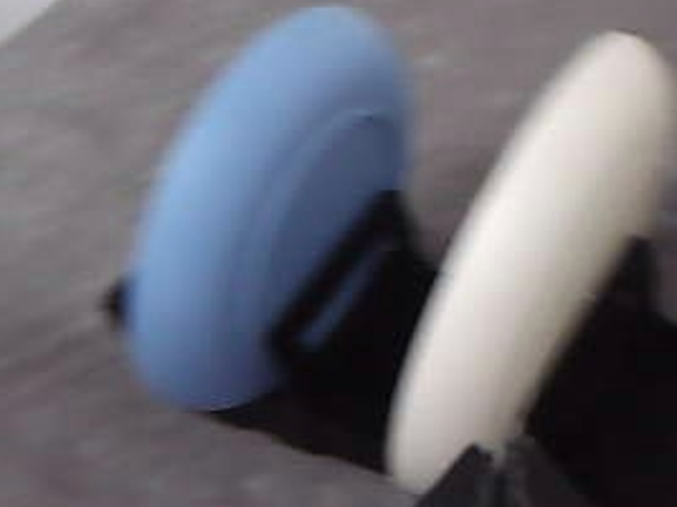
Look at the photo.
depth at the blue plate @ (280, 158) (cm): 46.2
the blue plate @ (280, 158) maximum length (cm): 18.4
